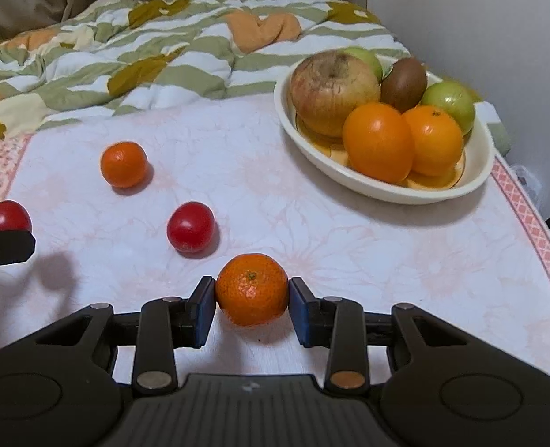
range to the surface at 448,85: 25.2 centimeters.
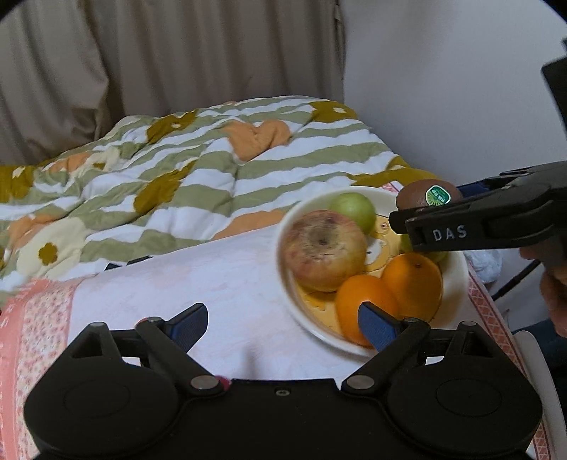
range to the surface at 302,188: 59.3 centimeters.
